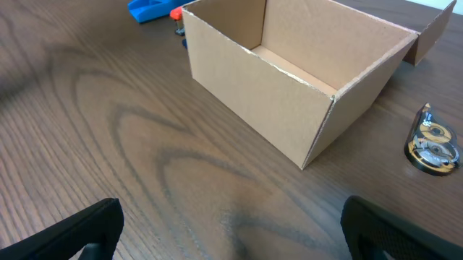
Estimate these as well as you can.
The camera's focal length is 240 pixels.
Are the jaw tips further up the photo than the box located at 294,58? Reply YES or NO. NO
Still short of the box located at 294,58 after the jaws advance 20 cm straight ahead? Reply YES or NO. YES
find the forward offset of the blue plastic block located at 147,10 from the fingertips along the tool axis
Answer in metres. roughly 0.388 m
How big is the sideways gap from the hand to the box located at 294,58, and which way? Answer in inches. right 3.5 in
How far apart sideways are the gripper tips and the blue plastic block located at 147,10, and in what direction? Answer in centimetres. left 14.8 cm
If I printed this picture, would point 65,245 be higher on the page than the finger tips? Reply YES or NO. NO
